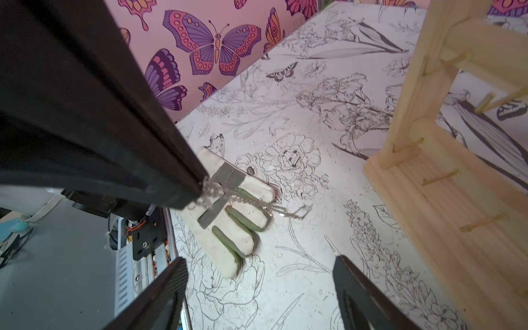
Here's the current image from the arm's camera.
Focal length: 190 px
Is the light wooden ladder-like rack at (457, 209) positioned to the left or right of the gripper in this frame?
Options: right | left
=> right
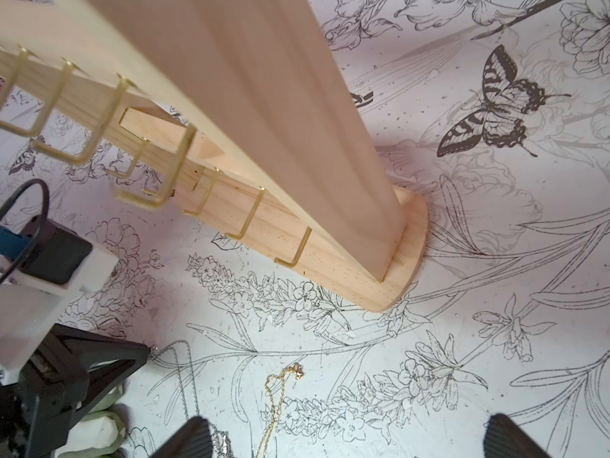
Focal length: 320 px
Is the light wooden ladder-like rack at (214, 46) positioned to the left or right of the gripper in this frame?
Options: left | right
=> left
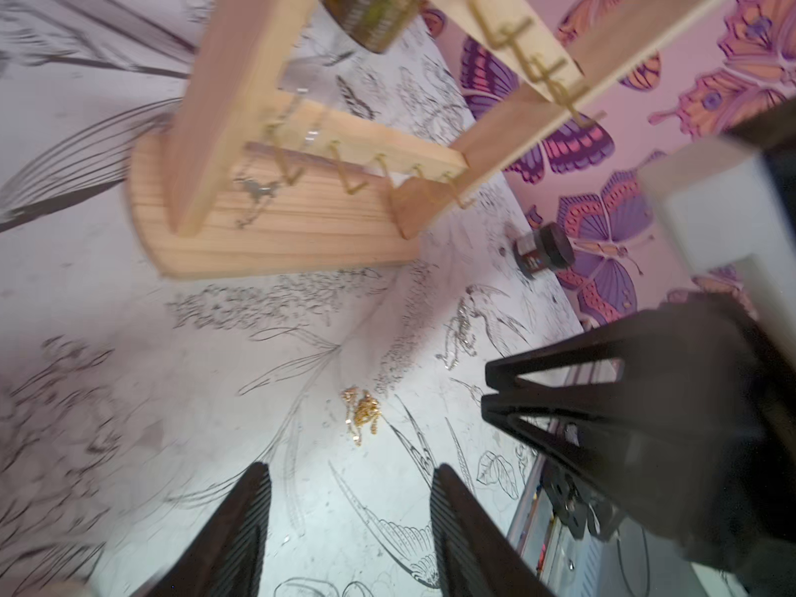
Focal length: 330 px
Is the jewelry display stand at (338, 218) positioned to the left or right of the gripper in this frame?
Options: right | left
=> left
